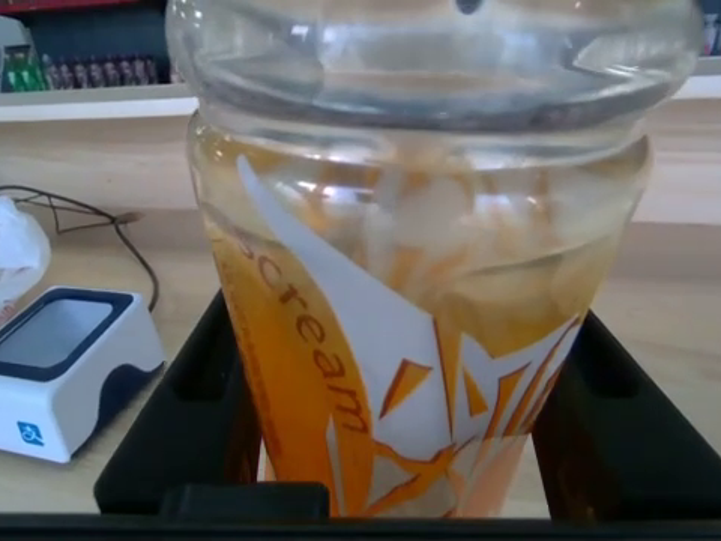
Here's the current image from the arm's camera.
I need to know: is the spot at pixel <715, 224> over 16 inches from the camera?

Yes

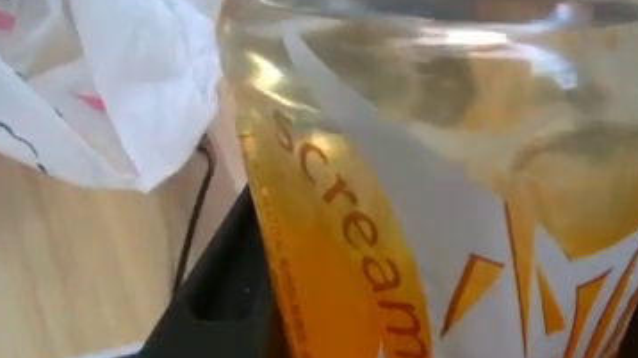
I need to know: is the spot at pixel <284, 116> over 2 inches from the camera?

Yes

